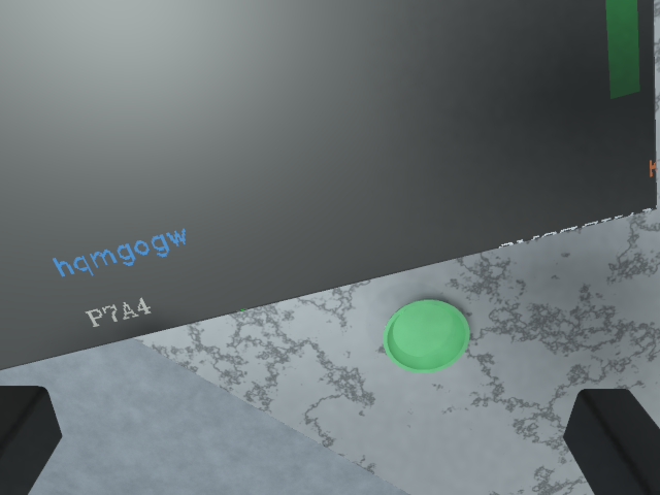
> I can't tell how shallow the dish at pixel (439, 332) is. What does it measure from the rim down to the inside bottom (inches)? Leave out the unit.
0.3
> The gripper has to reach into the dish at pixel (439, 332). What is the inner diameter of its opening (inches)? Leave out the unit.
2.0
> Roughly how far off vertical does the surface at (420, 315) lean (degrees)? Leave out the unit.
90
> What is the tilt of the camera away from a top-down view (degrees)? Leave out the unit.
23
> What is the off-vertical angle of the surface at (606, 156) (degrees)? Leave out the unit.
90
